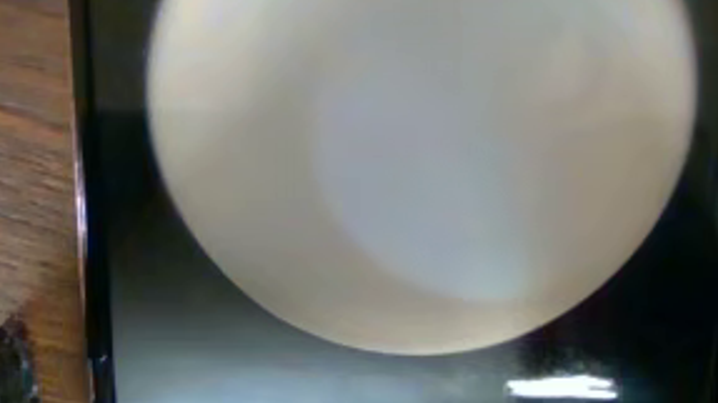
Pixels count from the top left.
The camera is separated from the spot at <576, 224> by 91 mm.
The depth of the spot at <61, 108> is 96 mm.
Seen from the camera, the spot at <624, 259> lies at a depth of 93 mm.
Along the camera's viewing axis, the spot at <386, 234> is 91 mm out.
The image puts the spot at <561, 206> at a depth of 90 mm.
Measured from the camera, the spot at <166, 366> is 98 mm away.
